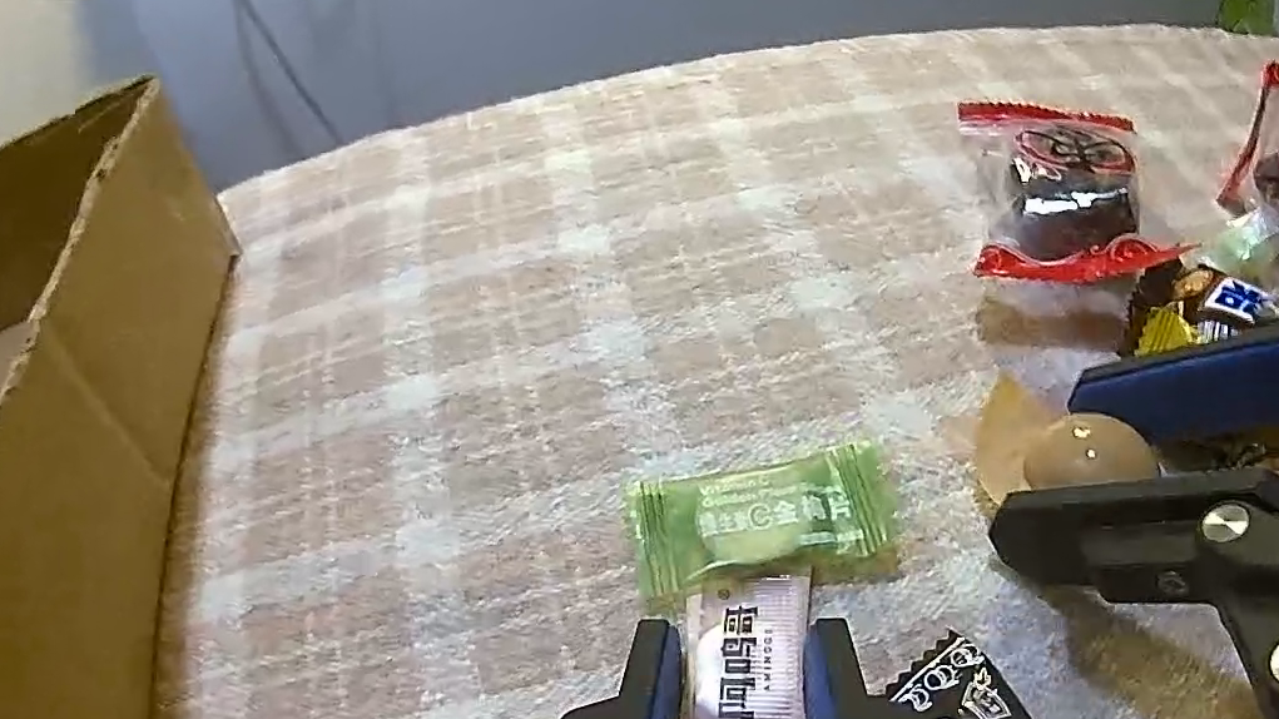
Distance of the red-ended snack bag at pixel column 1059, row 175 from the lens?
[1] 16.3 centimeters
[2] 27.3 centimeters
1
Compute the depth of the green candy at pixel column 822, row 509 in camera coordinates.
[1] 1.9 centimeters
[2] 3.7 centimeters
[3] 7.2 centimeters
[4] 14.1 centimeters
4
I'm curious how long the green candy at pixel column 822, row 509 is.
[1] 4.9 centimeters
[2] 2.5 centimeters
1
